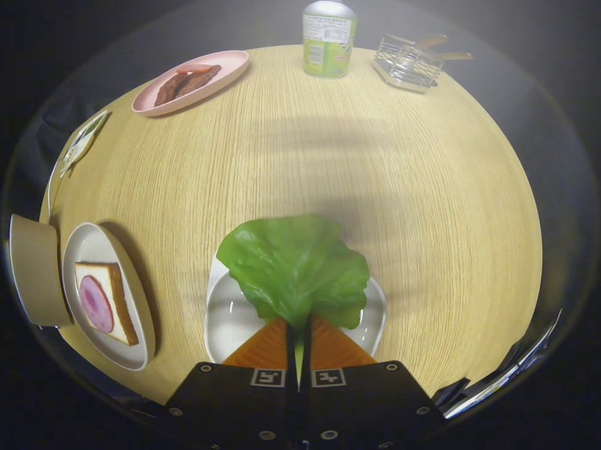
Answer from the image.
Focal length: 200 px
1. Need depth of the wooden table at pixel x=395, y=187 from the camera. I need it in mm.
About 168 mm.
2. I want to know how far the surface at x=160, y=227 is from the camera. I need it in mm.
About 169 mm.
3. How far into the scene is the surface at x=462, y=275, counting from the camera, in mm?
About 144 mm.
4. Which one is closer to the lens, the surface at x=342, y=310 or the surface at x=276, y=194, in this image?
The surface at x=342, y=310.
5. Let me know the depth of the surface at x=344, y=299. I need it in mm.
About 131 mm.
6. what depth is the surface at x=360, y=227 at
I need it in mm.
About 161 mm.
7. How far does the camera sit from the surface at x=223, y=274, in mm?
About 150 mm.
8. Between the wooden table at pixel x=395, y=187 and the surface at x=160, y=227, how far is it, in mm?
About 226 mm.
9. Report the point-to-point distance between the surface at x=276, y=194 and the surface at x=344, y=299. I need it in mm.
About 108 mm.
